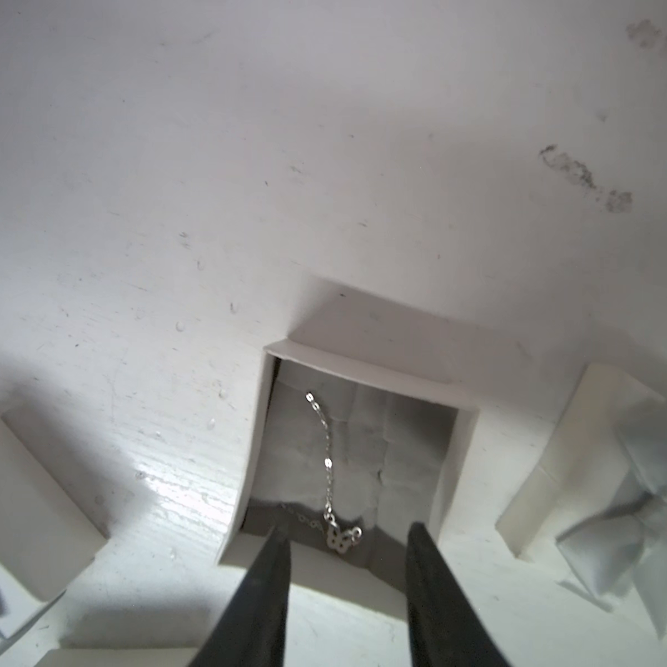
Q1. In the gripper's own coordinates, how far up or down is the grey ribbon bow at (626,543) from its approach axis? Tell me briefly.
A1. It's 1.0 inches down in the gripper's frame.

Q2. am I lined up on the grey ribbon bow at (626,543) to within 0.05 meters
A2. no

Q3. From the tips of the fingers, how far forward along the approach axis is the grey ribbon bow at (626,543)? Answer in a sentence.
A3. The remaining forward travel before the fingers are even with the grey ribbon bow at (626,543) is 0.8 inches.

